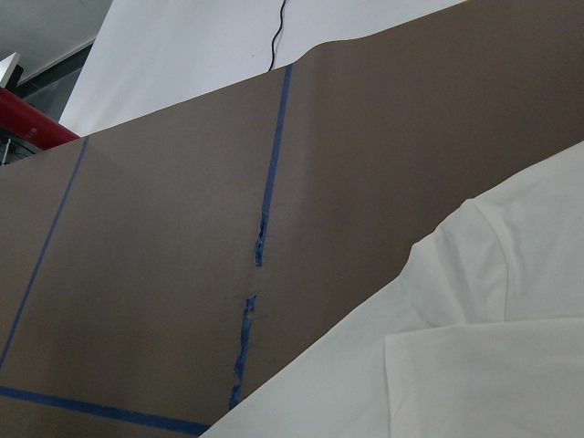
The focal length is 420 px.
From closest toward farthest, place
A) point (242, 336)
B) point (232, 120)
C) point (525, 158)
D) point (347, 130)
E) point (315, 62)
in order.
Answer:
point (525, 158) < point (242, 336) < point (347, 130) < point (315, 62) < point (232, 120)

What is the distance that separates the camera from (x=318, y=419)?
0.308 meters

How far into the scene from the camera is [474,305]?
11.30 inches

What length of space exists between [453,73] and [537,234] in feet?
0.557

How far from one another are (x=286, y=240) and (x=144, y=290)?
18.6 centimetres

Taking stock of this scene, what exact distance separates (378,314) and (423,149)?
146 mm

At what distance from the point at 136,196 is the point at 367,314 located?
0.367m

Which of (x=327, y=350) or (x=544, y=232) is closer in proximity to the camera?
(x=544, y=232)

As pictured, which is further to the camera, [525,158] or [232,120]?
[232,120]

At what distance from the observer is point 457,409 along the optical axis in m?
0.266

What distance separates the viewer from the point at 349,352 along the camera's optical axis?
318 mm

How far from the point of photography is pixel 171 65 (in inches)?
33.87

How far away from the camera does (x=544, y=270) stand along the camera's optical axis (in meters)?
0.274

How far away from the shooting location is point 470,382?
26.9cm

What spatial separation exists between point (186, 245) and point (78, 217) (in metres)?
0.248

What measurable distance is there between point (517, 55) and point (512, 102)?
0.049m

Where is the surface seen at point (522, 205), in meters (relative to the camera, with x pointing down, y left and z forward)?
(-0.008, -0.162, 0.298)

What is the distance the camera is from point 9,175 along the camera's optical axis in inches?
32.26

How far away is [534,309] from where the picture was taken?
0.878 ft

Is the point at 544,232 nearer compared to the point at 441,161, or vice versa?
the point at 544,232

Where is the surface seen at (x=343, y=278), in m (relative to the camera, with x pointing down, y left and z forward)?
(0.050, -0.041, 0.347)

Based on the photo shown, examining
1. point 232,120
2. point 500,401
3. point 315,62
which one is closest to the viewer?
point 500,401

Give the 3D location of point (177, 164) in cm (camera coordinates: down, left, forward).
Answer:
(-6.8, 14.8, 53.9)
